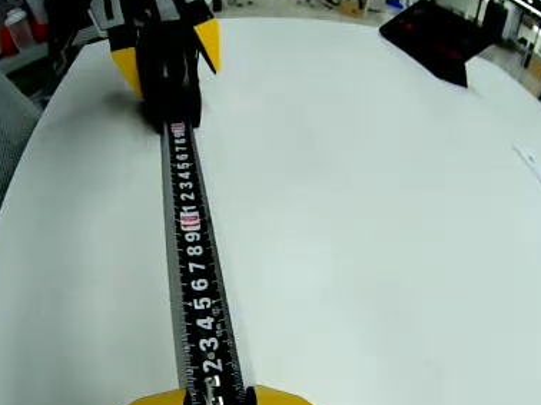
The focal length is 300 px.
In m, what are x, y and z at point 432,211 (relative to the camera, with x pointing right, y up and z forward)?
(0.125, -0.003, 0.208)

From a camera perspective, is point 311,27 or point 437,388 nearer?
point 437,388

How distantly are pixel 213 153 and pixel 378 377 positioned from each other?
0.598ft

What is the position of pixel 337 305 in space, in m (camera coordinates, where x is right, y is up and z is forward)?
(0.036, -0.053, 0.151)

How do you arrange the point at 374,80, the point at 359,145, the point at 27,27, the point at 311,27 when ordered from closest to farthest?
1. the point at 359,145
2. the point at 374,80
3. the point at 311,27
4. the point at 27,27

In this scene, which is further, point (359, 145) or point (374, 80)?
point (374, 80)

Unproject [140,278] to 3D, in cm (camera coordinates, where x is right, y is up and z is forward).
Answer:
(-6.9, -4.0, 14.8)

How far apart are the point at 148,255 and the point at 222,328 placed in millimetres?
64

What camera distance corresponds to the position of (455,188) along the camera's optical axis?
23.2cm

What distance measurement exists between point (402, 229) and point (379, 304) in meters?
0.06

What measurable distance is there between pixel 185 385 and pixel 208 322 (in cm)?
3.2

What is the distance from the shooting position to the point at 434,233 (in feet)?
0.64

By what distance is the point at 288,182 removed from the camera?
0.21 metres

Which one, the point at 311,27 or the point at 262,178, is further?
the point at 311,27

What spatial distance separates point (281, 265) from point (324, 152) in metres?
0.11

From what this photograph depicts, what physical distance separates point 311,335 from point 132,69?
0.24 metres

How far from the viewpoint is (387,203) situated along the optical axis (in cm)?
20.6

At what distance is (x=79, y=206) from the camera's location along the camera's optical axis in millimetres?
177

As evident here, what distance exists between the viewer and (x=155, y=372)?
117 millimetres

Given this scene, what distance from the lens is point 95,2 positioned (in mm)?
187

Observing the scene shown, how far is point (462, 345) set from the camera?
0.461 feet

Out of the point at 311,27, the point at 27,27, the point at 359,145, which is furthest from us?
the point at 27,27

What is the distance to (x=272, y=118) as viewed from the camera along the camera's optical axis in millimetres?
260
